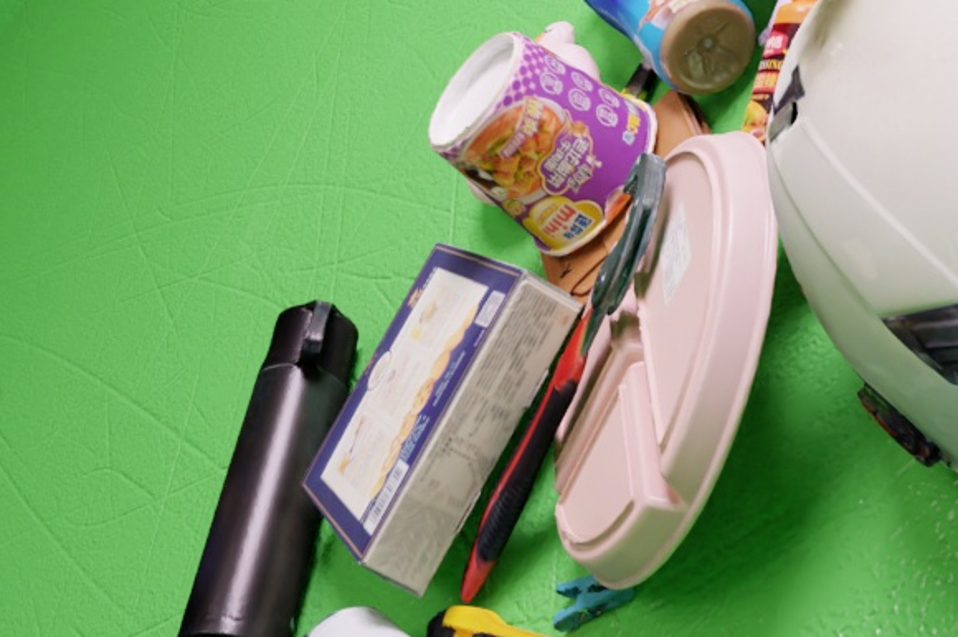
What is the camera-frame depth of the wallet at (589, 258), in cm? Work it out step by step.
Edges: (692, 102), (556, 285)
True span parallel to the image plane ~ 13.5 cm
Apparent span = sqrt((692 - 556)**2 + (285 - 102)**2) = 228 px
Focal length ~ 1520 px
Distance = focal length * true span / apparent span = 1520 * 13.5 / 228 = 90.0 cm
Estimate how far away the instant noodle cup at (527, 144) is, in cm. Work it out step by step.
Edges: (444, 88), (631, 197)
True span parallel to the image plane ~ 12.6 cm
Apparent span = sqrt((631 - 444)**2 + (197 - 88)**2) = 216 px
Distance = focal length * true span / apparent span = 1520 * 12.6 / 216 = 88.7 cm
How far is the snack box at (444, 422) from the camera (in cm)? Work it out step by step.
Edges: (520, 267), (354, 558)
True span parallel to the image plane ~ 19.8 cm
Apparent span = sqrt((520 - 354)**2 + (558 - 267)**2) = 335 px
Distance = focal length * true span / apparent span = 1520 * 19.8 / 335 = 89.8 cm
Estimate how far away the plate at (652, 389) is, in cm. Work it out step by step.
Edges: (759, 141), (592, 576)
True span parallel to the image plane ~ 22.7 cm
Apparent span = sqrt((759 - 592)**2 + (576 - 141)**2) = 466 px
Distance = focal length * true span / apparent span = 1520 * 22.7 / 466 = 74.0 cm
